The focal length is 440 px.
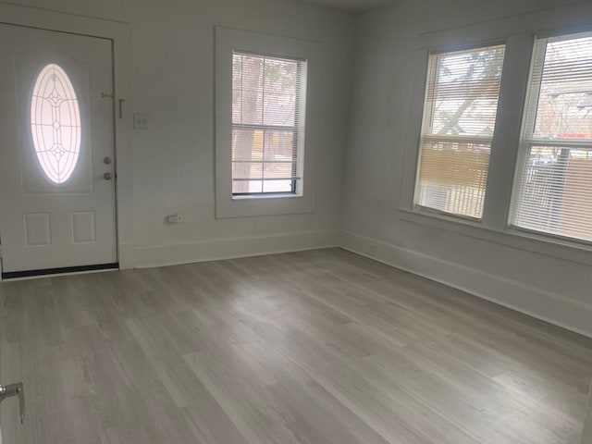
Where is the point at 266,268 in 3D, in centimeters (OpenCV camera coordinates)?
(-29, 47, 445)

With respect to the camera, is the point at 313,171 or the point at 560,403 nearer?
the point at 560,403

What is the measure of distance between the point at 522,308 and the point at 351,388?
1.95 metres

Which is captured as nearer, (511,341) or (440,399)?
(440,399)

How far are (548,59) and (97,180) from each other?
3.83 m

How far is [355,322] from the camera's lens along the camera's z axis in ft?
10.6

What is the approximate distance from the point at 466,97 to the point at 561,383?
95.9 inches

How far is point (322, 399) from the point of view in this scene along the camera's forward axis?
7.45 feet

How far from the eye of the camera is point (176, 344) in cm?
278

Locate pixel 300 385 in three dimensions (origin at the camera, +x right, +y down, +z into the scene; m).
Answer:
(0.02, 0.88, 2.38)

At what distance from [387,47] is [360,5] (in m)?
0.54

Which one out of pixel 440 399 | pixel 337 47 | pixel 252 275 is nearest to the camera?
pixel 440 399

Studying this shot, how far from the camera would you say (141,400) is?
2.20 metres

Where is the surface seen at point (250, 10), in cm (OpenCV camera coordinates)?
(-46, -210, 440)

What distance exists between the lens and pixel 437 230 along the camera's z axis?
4234mm

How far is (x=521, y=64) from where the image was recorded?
342 cm

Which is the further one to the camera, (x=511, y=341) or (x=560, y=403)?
(x=511, y=341)

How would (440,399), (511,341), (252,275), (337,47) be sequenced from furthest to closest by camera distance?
(337,47)
(252,275)
(511,341)
(440,399)

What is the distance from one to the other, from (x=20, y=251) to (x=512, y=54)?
4354 mm

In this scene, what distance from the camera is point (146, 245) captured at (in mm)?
4289

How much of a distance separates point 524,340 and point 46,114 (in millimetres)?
4091

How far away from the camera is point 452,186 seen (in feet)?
13.4

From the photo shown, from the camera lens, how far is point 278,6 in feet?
14.9
